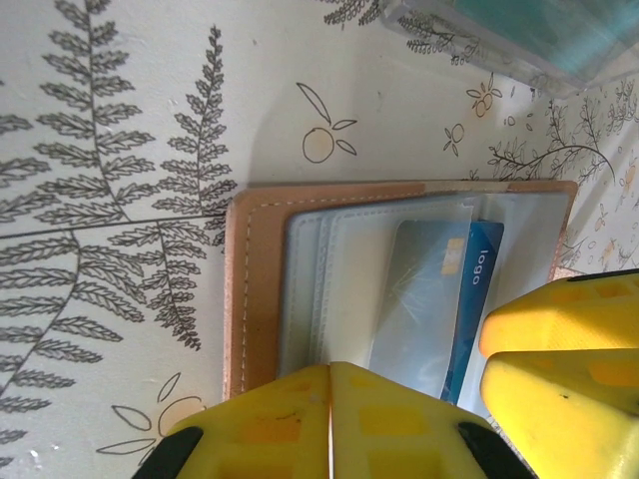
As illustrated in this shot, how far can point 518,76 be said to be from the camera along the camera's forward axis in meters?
0.126

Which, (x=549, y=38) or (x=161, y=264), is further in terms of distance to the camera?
(x=549, y=38)

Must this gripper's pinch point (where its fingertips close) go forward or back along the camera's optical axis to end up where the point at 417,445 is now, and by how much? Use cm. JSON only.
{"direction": "back", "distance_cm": 3.5}

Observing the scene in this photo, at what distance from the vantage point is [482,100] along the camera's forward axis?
120 mm

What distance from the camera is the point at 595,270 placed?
24.3 centimetres

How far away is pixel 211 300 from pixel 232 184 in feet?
0.081

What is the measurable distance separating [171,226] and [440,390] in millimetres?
104

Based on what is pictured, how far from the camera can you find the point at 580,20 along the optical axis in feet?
0.342

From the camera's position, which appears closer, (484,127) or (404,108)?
(404,108)

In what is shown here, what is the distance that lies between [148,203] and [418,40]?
7.5 cm

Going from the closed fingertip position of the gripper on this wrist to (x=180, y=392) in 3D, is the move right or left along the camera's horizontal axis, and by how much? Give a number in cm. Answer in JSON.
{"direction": "left", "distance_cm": 3.2}

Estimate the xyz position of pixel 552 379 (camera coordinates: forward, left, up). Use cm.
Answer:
(8.9, -5.3, -3.2)

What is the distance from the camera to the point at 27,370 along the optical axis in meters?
0.064

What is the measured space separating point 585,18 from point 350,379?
0.368 ft

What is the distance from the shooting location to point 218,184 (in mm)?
75

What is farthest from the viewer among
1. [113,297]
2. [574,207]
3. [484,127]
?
[574,207]

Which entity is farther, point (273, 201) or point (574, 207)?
point (574, 207)

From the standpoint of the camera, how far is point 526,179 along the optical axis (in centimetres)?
15.2

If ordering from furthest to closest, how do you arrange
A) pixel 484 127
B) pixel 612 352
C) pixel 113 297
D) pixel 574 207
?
pixel 574 207 → pixel 484 127 → pixel 612 352 → pixel 113 297

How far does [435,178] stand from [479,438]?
2.99 inches

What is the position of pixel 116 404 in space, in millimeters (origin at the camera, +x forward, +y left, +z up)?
(74, 40, -32)

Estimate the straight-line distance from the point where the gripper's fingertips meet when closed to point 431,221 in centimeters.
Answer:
5.1

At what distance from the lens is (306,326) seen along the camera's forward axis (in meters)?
0.091

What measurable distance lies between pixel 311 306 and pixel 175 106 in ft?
0.165

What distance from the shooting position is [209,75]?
6.8 centimetres

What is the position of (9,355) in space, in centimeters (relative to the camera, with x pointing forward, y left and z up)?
(6.1, 5.0, -1.8)

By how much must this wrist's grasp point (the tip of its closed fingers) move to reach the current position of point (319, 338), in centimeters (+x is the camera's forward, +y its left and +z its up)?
(0.0, 0.3, 1.1)
